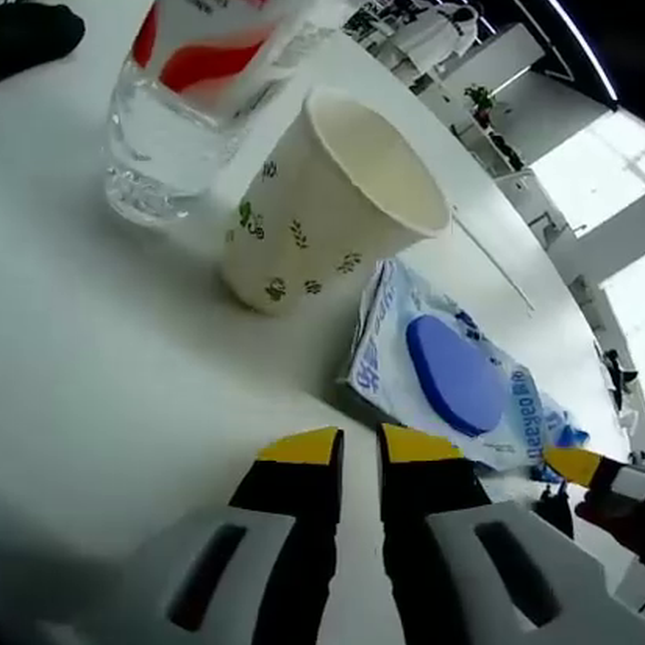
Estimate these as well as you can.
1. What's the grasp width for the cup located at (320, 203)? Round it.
5 cm
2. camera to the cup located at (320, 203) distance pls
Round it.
9 cm
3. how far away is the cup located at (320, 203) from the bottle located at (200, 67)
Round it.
5 cm
